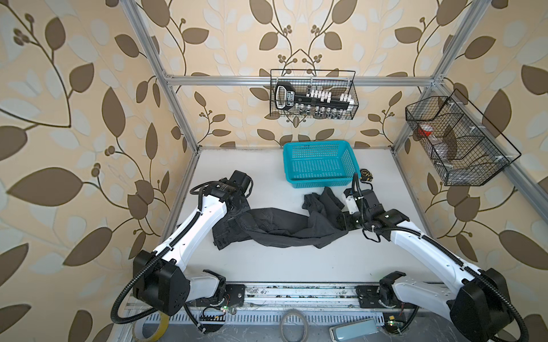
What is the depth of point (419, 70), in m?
0.911
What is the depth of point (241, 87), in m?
0.978
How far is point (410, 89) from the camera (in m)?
0.985
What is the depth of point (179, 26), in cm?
79.4
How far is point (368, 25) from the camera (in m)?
0.788
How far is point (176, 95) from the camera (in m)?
1.014
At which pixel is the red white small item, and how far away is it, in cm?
(426, 131), 82.3 cm
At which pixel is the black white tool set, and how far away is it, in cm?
(286, 98), 86.5 cm
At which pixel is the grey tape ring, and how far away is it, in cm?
(294, 310), 73.5 cm
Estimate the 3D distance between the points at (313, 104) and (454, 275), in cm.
69.6
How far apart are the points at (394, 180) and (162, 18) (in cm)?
124.1
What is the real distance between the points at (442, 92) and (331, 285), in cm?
89.6
